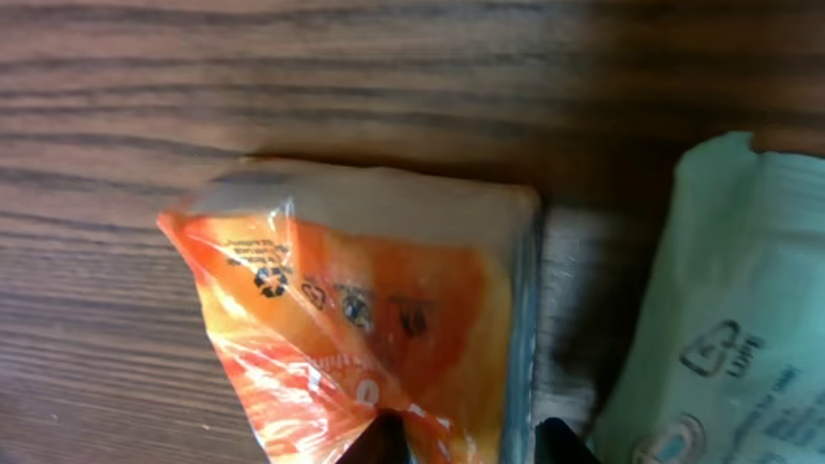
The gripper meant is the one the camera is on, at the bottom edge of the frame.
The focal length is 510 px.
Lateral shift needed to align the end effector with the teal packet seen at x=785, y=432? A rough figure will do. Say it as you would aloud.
Right forty-four millimetres.
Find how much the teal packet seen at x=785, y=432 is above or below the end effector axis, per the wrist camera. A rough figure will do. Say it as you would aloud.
Up twenty millimetres.
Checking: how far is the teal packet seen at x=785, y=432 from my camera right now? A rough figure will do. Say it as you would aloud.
Seventy millimetres.
